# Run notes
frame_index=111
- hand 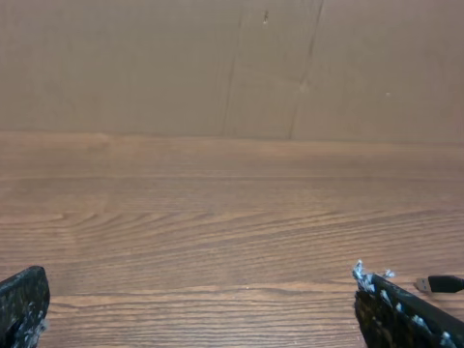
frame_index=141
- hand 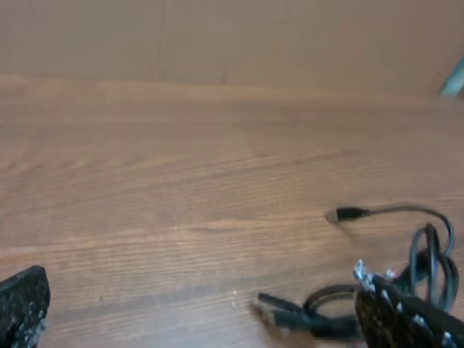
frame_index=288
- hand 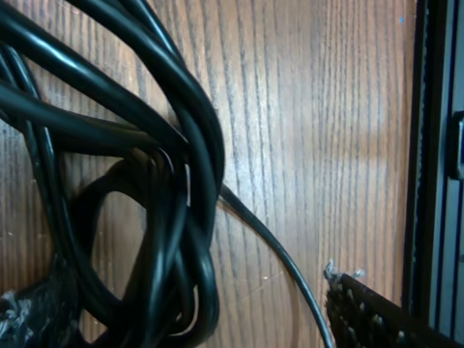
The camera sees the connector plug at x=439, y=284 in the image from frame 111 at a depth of 13 in.
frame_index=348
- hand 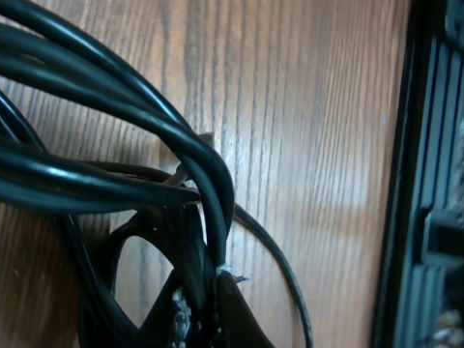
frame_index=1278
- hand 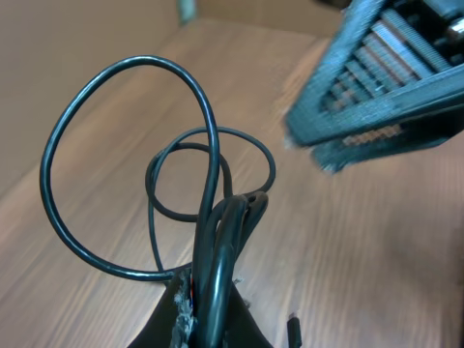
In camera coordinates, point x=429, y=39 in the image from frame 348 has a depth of 10 in.
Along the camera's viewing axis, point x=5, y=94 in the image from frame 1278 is 20 in out.
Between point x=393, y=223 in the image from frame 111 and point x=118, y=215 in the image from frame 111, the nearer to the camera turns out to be point x=118, y=215 in the image from frame 111.
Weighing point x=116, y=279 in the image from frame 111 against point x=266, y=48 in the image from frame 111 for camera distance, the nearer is point x=116, y=279 in the image from frame 111.
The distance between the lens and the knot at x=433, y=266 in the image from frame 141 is 10 in.
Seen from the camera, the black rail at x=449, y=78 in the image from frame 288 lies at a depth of 9 in.
